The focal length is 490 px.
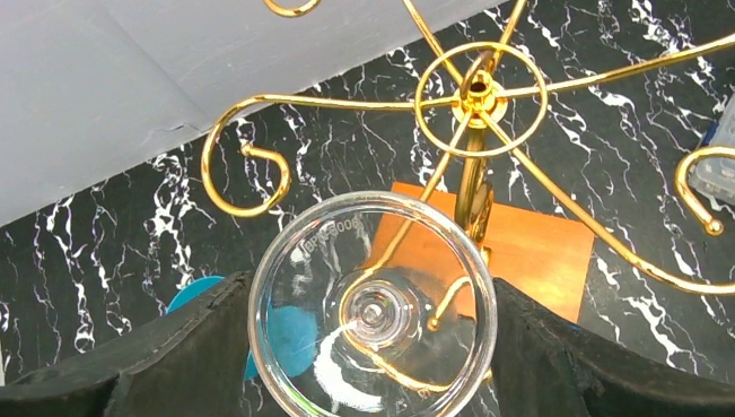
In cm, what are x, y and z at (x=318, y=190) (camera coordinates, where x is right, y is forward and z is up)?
(-5.6, 57.2, 2.1)

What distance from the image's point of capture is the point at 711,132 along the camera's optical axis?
1.524 feet

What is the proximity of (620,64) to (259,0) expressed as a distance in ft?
1.30

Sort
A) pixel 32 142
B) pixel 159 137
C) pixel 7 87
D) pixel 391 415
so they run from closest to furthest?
pixel 391 415, pixel 7 87, pixel 32 142, pixel 159 137

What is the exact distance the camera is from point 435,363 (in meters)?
0.13

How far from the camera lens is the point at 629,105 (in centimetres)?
52.8

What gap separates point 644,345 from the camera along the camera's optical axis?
45.4 centimetres

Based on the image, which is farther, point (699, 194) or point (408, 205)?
point (699, 194)

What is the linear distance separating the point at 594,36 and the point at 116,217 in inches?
24.29

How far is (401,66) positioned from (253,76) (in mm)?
177

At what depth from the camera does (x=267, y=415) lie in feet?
1.66

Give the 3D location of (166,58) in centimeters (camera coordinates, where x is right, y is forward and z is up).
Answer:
(-20.6, 50.9, 15.4)

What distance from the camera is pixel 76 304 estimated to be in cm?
59.2

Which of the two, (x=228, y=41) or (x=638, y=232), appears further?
(x=228, y=41)

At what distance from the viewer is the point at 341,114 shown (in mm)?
597

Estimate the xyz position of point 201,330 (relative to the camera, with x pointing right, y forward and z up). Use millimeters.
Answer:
(-35, 103, -26)

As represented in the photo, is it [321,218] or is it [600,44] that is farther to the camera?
[600,44]

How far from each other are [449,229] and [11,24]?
0.46 m

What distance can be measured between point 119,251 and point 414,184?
0.37m

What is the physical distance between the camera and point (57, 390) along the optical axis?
63 millimetres

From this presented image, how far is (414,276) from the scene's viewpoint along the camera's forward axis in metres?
0.14

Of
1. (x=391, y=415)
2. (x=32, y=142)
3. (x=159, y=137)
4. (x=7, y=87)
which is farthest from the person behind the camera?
(x=159, y=137)

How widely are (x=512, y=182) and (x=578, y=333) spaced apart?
451 mm
